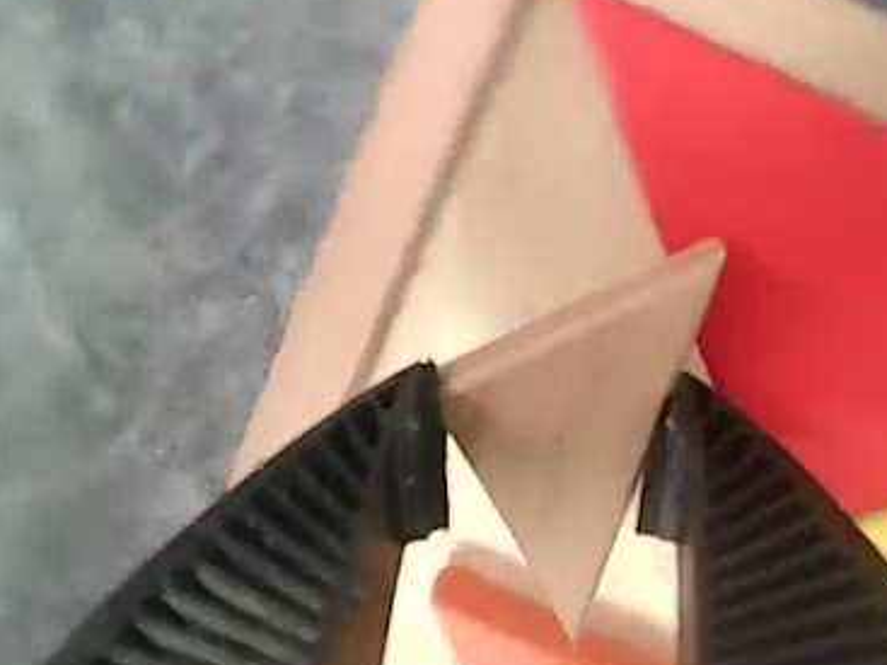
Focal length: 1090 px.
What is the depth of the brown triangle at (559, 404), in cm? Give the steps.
Actual span: about 2.3 cm
Edges: (456, 363), (647, 439)
Apparent span = sqrt((647 - 456)^2 + (439 - 363)^2) = 206 px
Distance = focal length * actual span / apparent span = 1090 * 2.3 / 206 = 12.2 cm
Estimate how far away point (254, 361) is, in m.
0.143
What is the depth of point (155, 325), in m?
0.143
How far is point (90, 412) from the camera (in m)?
0.147
